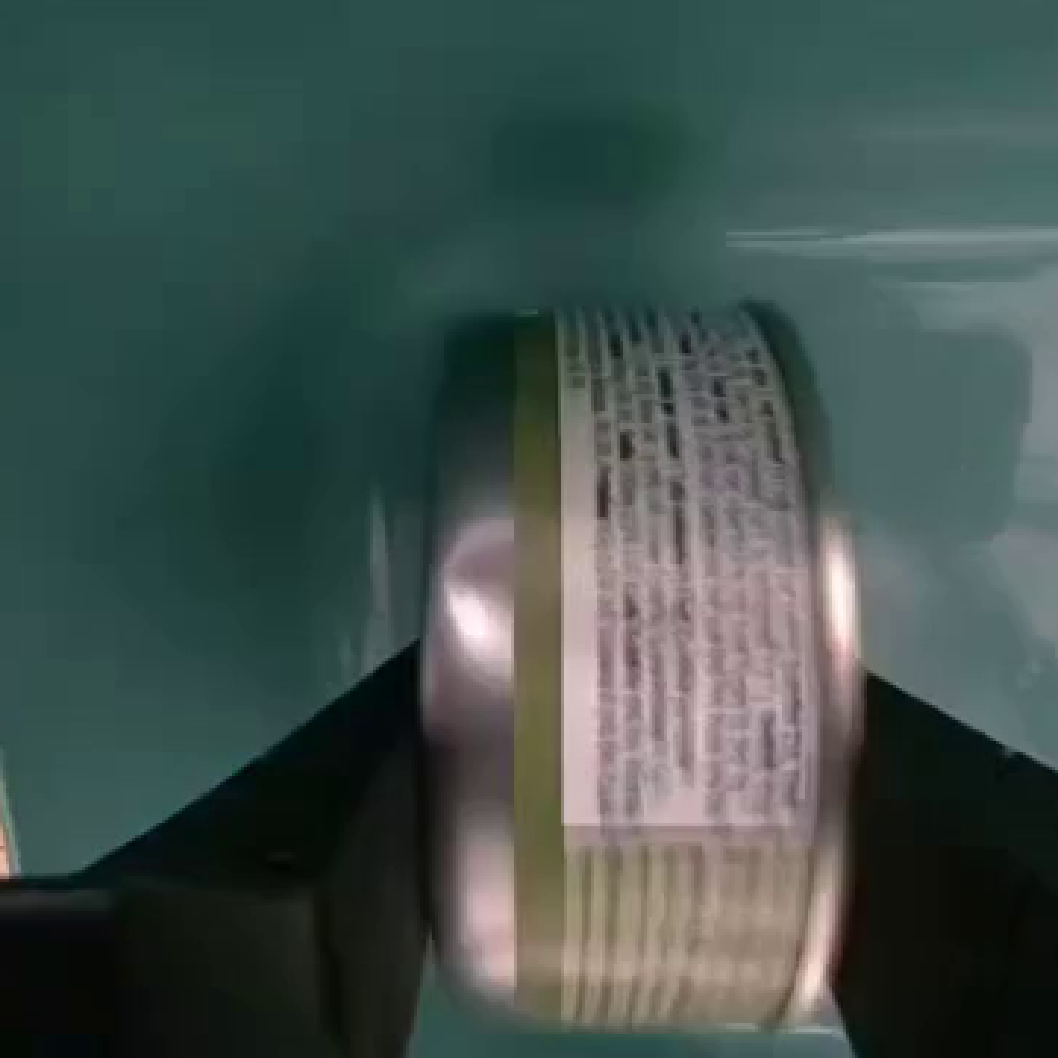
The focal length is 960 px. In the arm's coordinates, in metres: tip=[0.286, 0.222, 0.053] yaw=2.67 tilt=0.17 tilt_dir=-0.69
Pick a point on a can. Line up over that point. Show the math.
Can: pixel (624, 662)
Where the gripper would land: (622, 694)
Offset right in the picture ≈ 0.002 m
Offset up in the picture ≈ 0.020 m
Picture right, in the arm's axes = (cos(yaw), sin(yaw)) = (cos(2.67), sin(2.67)) = (-0.891, 0.454)
Picture up, in the arm's axes = (-sin(yaw), cos(yaw)) = (-0.454, -0.891)
Move = offset right × picture right + offset up × picture up = 0.002 × (-0.891, 0.454) + 0.020 × (-0.454, -0.891) = (-0.011, -0.017) m
Goal = tip + move = (0.286, 0.222) + (-0.011, -0.017) = (0.275, 0.205) m
Length of the move = √((-0.011)² + (-0.017)²) = 0.02025 m
Lined up to begin with (within 0.02 m)? 0.02025 ≥ 0.02, so no
